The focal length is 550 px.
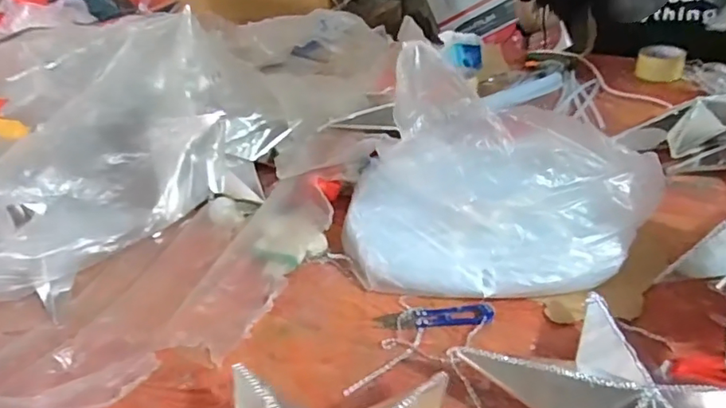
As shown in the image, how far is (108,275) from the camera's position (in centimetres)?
68.5

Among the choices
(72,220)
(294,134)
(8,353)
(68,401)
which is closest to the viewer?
(68,401)

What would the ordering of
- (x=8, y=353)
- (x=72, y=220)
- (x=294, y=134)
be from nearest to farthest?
(x=8, y=353), (x=72, y=220), (x=294, y=134)

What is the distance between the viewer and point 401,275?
596mm

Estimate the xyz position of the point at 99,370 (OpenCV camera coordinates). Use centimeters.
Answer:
(-25.5, 16.1, 53.4)

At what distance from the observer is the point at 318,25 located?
1329 millimetres

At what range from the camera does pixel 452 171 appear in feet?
1.96

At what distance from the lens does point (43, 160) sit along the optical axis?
2.134ft

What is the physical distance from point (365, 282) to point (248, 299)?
13.2cm

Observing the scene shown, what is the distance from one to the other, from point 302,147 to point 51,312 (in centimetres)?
37.0

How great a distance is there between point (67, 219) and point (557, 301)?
0.56 metres

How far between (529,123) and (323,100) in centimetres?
40.4

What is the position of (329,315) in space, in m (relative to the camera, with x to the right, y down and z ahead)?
(-0.036, 0.121, 0.595)

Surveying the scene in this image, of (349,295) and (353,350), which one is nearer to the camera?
(353,350)

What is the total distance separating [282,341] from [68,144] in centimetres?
37.1

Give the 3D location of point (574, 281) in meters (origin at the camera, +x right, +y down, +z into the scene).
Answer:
(0.214, 0.078, 0.557)

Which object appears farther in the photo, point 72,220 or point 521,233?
point 72,220

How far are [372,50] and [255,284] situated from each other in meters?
0.69

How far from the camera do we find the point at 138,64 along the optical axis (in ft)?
2.56

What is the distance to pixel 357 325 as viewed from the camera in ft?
1.90

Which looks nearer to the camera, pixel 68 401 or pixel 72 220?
pixel 68 401

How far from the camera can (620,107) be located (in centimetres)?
107.6

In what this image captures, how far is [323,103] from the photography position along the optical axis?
2.903 feet
